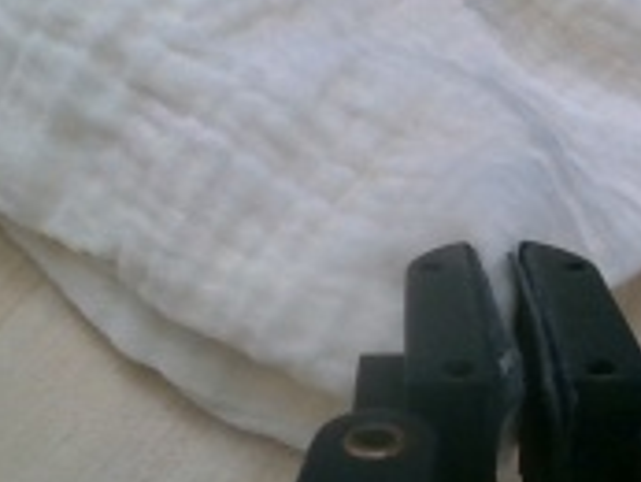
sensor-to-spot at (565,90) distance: 18.0 cm
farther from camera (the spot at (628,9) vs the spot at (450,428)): The spot at (628,9)
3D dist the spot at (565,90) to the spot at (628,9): 2.3 cm
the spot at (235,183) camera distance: 12.3 cm
